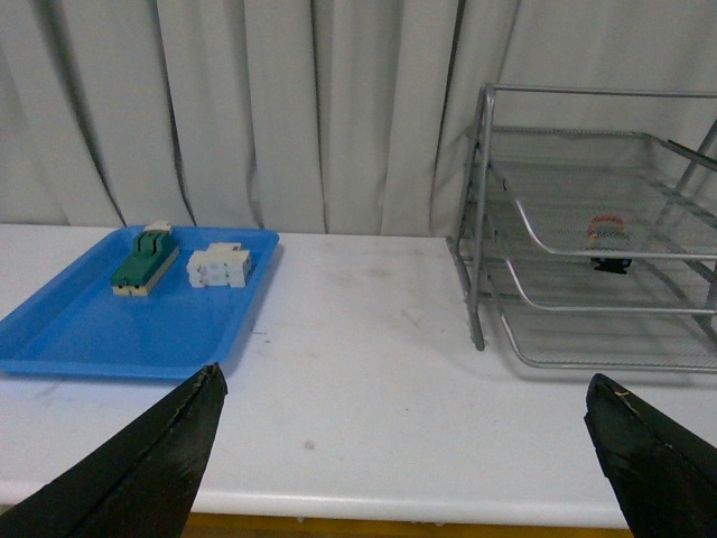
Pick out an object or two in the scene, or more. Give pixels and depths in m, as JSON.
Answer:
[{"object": "blue tray", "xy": [80, 326], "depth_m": 0.535}, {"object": "white block", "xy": [221, 266], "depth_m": 0.597}, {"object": "green-and-beige block", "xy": [145, 261], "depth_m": 0.613}]

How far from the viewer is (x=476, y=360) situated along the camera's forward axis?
49.1 cm

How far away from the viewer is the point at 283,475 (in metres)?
0.37

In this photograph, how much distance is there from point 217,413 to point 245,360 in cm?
40.5

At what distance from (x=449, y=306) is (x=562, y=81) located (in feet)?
1.12

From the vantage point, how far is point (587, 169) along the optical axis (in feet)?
2.19

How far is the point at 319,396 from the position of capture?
1.465 ft

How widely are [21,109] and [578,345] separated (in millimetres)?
835

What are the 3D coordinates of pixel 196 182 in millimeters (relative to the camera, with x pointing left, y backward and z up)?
(253, -698, 147)

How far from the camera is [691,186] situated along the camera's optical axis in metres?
0.57

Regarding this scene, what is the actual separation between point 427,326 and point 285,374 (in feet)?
0.59

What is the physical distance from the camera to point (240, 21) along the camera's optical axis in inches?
22.58

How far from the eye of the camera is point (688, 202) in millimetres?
564

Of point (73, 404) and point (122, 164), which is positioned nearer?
point (73, 404)

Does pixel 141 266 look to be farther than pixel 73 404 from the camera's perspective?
Yes

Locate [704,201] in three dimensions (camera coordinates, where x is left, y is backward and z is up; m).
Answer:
(-0.435, -0.557, 0.094)

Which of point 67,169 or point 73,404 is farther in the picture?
point 67,169

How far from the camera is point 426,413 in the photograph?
1.403ft
